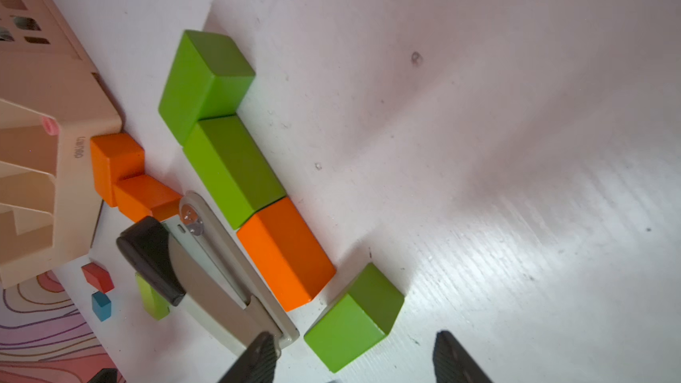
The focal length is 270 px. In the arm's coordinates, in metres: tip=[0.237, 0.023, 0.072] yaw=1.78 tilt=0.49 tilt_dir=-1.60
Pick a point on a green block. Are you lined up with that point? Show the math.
Green block: pixel (212, 73)
Going straight down, the gripper lands at: (415, 251)
Error right in the image ≈ -0.106 m
Error up in the image ≈ 0.086 m
Image right, in the arm's axes = (cos(yaw), sin(yaw)) = (cos(1.78), sin(1.78)) = (-0.208, 0.978)
Image up, in the arm's axes = (-sin(yaw), cos(yaw)) = (-0.978, -0.208)
Move = error right × image right + error up × image up = -0.106 × (-0.208, 0.978) + 0.086 × (-0.978, -0.208) = (-0.062, -0.122) m
Goal = tip + move = (0.237, 0.023) + (-0.062, -0.122) = (0.175, -0.099) m
Distance to move = √((-0.062)² + (-0.122)²) = 0.137 m
Lined up (within 0.02 m)? 0.137 ≥ 0.02, so no
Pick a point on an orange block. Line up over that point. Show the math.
Orange block: pixel (286, 253)
Going straight down, the gripper lands at: (415, 251)
Error right in the image ≈ -0.072 m
Error up in the image ≈ -0.007 m
Image right, in the arm's axes = (cos(yaw), sin(yaw)) = (cos(1.78), sin(1.78)) = (-0.208, 0.978)
Image up, in the arm's axes = (-sin(yaw), cos(yaw)) = (-0.978, -0.208)
Move = error right × image right + error up × image up = -0.072 × (-0.208, 0.978) + (-0.007) × (-0.978, -0.208) = (0.022, -0.069) m
Goal = tip + move = (0.237, 0.023) + (0.022, -0.069) = (0.259, -0.046) m
Distance to move = √(0.022² + (-0.069)²) = 0.072 m
Lined up to begin with (within 0.02 m)? 0.072 ≥ 0.02, so no
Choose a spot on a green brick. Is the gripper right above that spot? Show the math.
Green brick: pixel (223, 153)
Going straight down, the gripper lands at: (415, 251)
Error right in the image ≈ -0.114 m
Error up in the image ≈ 0.046 m
Image right, in the arm's axes = (cos(yaw), sin(yaw)) = (cos(1.78), sin(1.78)) = (-0.208, 0.978)
Image up, in the arm's axes = (-sin(yaw), cos(yaw)) = (-0.978, -0.208)
Move = error right × image right + error up × image up = -0.114 × (-0.208, 0.978) + 0.046 × (-0.978, -0.208) = (-0.021, -0.121) m
Goal = tip + move = (0.237, 0.023) + (-0.021, -0.121) = (0.216, -0.098) m
Distance to move = √((-0.021)² + (-0.121)²) = 0.123 m
Lined up (within 0.02 m)? 0.123 ≥ 0.02, so no
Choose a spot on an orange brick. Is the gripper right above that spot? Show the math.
Orange brick: pixel (145, 196)
Going straight down, the gripper lands at: (415, 251)
Error right in the image ≈ -0.237 m
Error up in the image ≈ -0.005 m, after correcting for the viewing angle (in raw pixels, the point is above the landing spot)
Image right, in the arm's axes = (cos(yaw), sin(yaw)) = (cos(1.78), sin(1.78)) = (-0.208, 0.978)
Image up, in the arm's axes = (-sin(yaw), cos(yaw)) = (-0.978, -0.208)
Move = error right × image right + error up × image up = -0.237 × (-0.208, 0.978) + (-0.005) × (-0.978, -0.208) = (0.054, -0.231) m
Goal = tip + move = (0.237, 0.023) + (0.054, -0.231) = (0.291, -0.208) m
Distance to move = √(0.054² + (-0.231)²) = 0.237 m
Lined up (within 0.02 m)? 0.237 ≥ 0.02, so no
